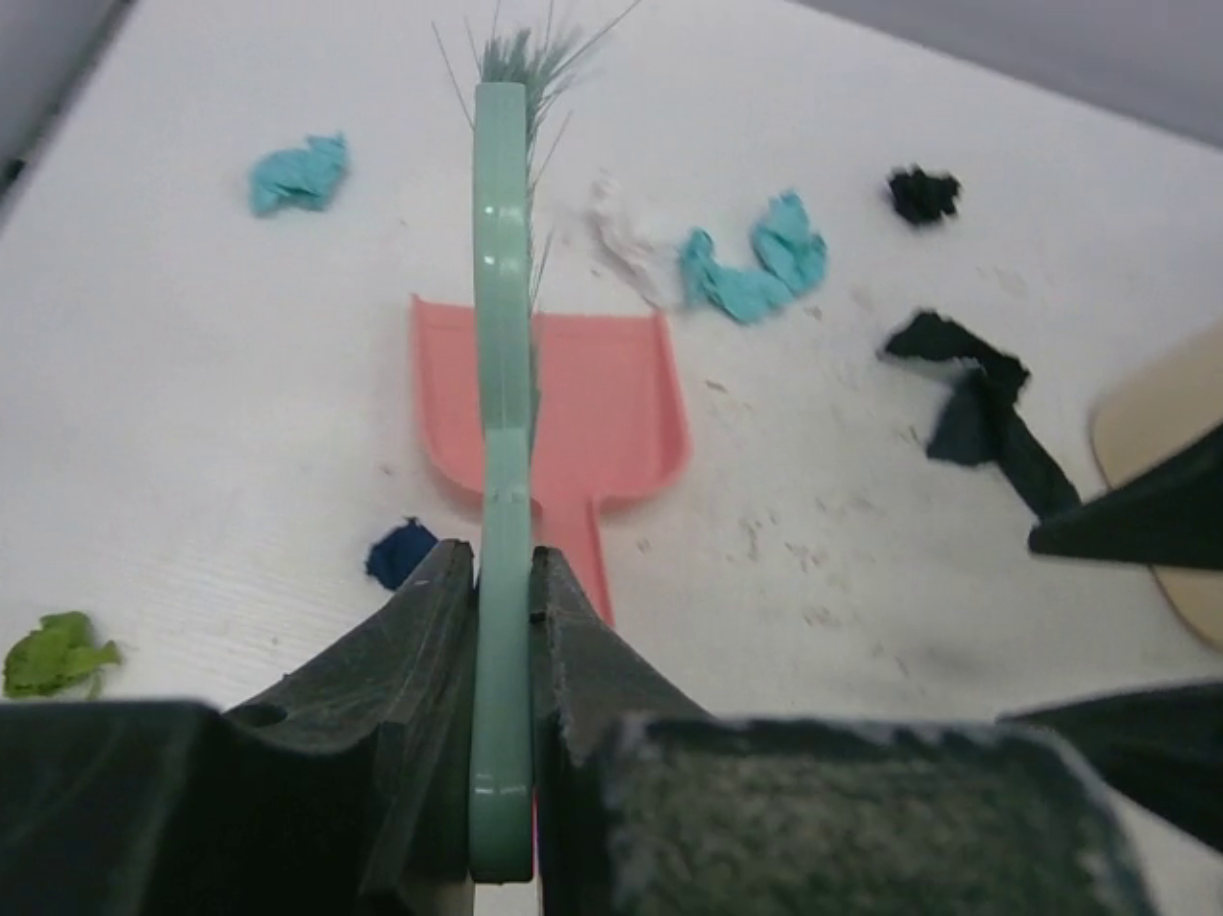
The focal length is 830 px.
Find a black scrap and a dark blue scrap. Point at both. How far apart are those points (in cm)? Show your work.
Black scrap: at (924, 192), depth ≈ 54.8 cm
Dark blue scrap: at (399, 543), depth ≈ 39.1 cm
Gap in the image plane ≈ 39.0 cm
Depth gap = 54.8 - 39.1 = 15.7 cm
Total distance = √(gap in the image plane² + depth gap²) = √(39.0² + 15.7²) = 42.0 cm
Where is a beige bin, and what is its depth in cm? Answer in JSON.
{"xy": [1185, 393], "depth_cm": 45.1}
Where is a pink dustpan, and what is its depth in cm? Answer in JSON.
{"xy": [614, 437], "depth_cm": 45.2}
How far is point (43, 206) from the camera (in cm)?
43.9
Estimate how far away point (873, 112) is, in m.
0.596
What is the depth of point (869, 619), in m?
0.441
